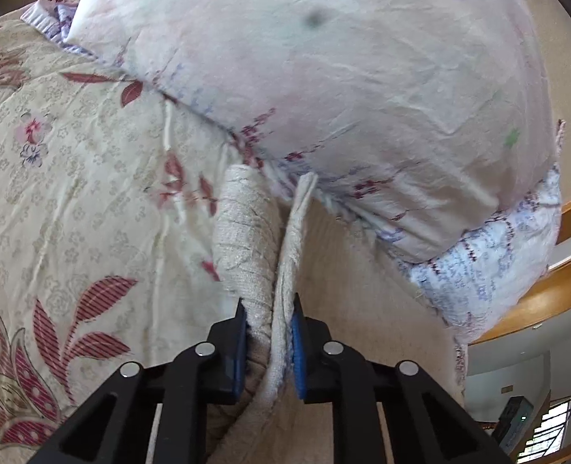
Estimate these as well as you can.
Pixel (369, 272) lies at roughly 238 millimeters from the camera.
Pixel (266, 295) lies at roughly 108 millimeters from the camera.
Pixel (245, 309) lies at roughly 103 millimeters from the camera.
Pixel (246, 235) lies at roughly 119 millimeters from the camera.
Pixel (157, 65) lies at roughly 122 millimeters from the camera.
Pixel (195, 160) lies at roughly 152 millimeters from the camera.
